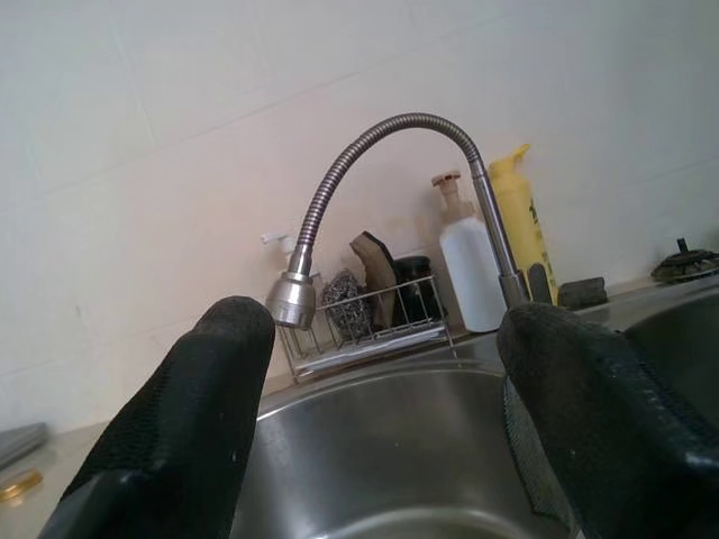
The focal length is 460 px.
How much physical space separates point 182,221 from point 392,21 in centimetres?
38.3

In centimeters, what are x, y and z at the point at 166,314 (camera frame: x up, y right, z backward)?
(-6.8, -27.8, -64.9)

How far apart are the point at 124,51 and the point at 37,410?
55.0cm

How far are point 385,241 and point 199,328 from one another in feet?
1.693

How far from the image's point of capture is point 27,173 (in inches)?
25.94

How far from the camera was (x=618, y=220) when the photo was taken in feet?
1.794

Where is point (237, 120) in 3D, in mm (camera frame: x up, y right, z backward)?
(196, -166, -609)

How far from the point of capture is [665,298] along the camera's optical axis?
47.2 centimetres

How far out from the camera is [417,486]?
1.606 ft

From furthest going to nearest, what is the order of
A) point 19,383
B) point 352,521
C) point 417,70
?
point 19,383
point 417,70
point 352,521

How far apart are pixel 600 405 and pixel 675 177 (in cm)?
59.1

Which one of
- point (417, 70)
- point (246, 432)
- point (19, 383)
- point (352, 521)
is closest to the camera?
point (246, 432)

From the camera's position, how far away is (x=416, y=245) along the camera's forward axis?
58.7 cm

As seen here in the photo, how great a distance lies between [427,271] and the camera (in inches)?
21.69

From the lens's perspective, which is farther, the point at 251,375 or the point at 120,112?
the point at 120,112

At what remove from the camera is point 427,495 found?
488 mm

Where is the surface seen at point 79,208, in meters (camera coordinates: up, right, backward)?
(0.085, -0.407, -0.653)

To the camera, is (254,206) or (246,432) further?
(254,206)

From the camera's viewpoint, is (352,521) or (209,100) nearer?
(352,521)

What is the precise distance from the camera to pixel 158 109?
24.49 inches

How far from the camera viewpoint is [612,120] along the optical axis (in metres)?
0.537

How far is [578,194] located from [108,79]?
641mm

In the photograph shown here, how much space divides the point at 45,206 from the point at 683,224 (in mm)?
855
